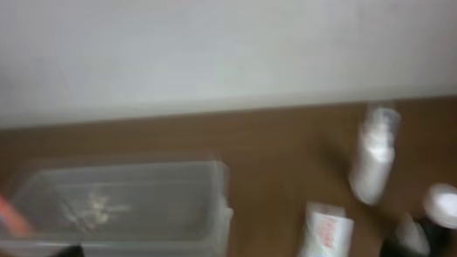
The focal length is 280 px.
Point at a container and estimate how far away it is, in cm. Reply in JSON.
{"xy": [143, 212], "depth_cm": 47.2}
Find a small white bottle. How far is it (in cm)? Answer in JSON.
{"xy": [369, 173], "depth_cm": 37.9}
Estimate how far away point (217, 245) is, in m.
0.348
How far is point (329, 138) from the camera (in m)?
0.528
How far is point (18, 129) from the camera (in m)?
0.755
